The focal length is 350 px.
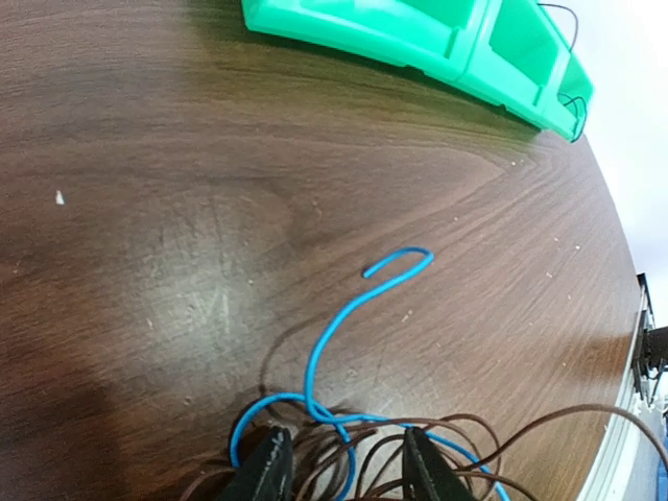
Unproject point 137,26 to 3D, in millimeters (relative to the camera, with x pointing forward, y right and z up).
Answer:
(103, -82, 94)

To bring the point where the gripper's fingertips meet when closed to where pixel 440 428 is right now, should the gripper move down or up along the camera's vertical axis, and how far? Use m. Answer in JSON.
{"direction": "down", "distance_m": 0.018}

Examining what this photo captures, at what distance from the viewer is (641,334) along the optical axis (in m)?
0.405

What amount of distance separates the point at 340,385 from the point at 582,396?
238 millimetres

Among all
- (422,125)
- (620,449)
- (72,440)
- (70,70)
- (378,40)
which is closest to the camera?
(72,440)

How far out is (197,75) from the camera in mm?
114

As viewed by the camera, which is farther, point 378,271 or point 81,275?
point 378,271

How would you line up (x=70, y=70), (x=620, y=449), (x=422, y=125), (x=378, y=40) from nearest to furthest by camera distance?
1. (x=70, y=70)
2. (x=378, y=40)
3. (x=422, y=125)
4. (x=620, y=449)

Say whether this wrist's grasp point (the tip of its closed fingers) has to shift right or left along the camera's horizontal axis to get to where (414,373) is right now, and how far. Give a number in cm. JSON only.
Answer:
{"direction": "right", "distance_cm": 2.8}

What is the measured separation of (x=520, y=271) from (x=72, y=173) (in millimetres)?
232

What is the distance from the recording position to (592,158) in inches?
19.67

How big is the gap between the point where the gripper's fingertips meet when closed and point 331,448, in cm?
1.5

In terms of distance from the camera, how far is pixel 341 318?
12.2 centimetres

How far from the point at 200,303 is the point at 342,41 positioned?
117mm

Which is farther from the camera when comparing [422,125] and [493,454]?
[422,125]

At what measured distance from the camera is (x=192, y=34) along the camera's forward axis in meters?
0.116

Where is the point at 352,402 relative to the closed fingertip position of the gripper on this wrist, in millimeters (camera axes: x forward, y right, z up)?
(21, 2, 4)

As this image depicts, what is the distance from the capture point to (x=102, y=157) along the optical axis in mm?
88

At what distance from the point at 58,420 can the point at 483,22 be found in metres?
0.245

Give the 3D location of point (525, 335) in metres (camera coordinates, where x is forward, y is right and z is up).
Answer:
(0.190, 0.110, -0.045)

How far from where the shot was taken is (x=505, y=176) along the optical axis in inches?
9.07

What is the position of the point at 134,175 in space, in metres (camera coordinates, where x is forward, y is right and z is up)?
(0.093, -0.064, 0.026)

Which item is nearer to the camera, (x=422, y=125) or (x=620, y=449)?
(x=422, y=125)

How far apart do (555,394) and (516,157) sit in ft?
0.609

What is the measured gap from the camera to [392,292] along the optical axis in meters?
0.138

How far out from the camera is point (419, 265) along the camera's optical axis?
0.151 m

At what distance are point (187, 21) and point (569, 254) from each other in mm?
327
